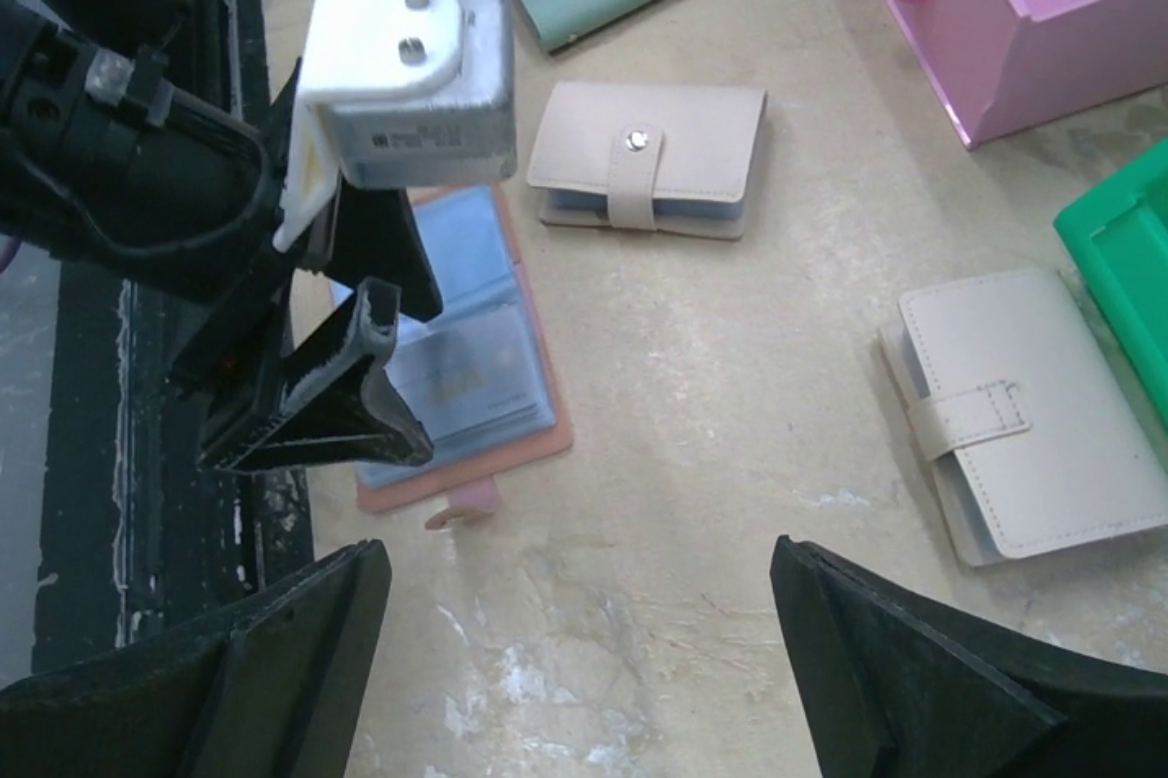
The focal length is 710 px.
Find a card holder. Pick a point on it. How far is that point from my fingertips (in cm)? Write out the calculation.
Where the fingertips would meet: pixel (577, 575), depth: about 14.6 cm
Card holder: pixel (641, 164), depth: about 32.6 cm
Ahead = object depth - fingertip depth = 32.6 - 14.6 = 18.0 cm
Right of the fingertips: about 2.6 cm
Down from the fingertips: about -14.5 cm
Distance = sqrt(ahead^2 + right^2 + down^2) = sqrt(18.0^2 + 2.6^2 + (-14.5)^2) = 23.3 cm
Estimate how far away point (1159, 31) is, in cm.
28.0
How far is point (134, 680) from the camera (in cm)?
7.2
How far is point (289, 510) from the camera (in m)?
0.34
